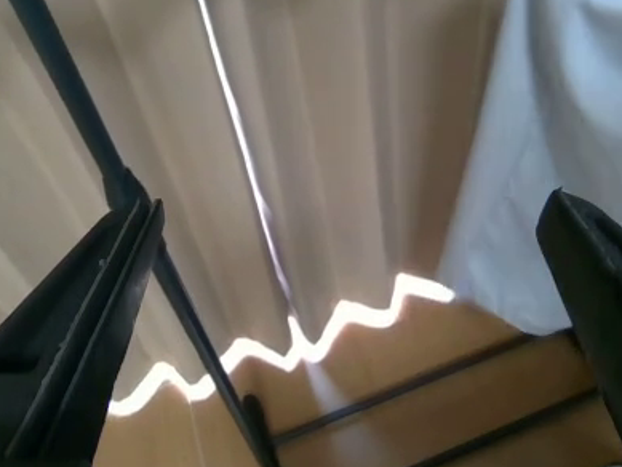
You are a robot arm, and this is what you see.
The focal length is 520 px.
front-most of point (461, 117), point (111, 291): point (111, 291)
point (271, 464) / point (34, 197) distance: 25 inches
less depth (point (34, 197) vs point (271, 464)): point (34, 197)
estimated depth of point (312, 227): 39 inches
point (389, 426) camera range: 43 inches
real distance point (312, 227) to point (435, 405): 19 inches
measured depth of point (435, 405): 44 inches
